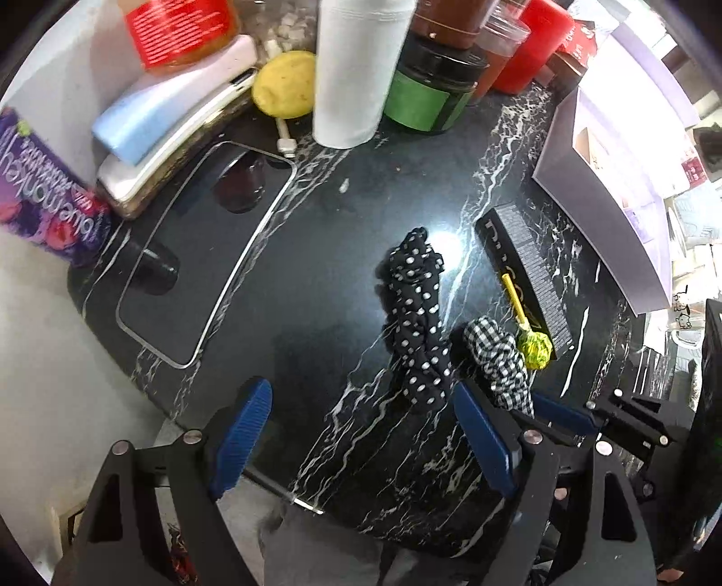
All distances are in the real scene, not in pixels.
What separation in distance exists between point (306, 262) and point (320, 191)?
4.9 cm

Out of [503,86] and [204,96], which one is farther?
[503,86]

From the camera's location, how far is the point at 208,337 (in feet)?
0.465

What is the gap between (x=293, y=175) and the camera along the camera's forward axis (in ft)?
0.514

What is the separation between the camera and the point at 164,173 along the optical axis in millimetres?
138

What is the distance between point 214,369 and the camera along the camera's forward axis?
14.0 centimetres

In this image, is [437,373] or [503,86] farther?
[503,86]

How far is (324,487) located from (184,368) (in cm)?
10.9

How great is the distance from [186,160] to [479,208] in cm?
21.6

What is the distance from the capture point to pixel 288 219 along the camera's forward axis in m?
0.160

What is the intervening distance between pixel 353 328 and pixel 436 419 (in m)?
0.076

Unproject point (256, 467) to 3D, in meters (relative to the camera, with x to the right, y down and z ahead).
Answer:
(-0.061, 0.096, 0.134)

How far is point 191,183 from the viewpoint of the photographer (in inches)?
5.86

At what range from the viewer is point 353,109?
138 mm

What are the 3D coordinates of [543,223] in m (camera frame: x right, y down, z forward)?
(0.160, -0.071, 0.195)

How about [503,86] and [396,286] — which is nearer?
[396,286]

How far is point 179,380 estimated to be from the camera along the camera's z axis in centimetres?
13.5

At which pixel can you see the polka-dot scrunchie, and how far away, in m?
(418, 316), 0.140 m
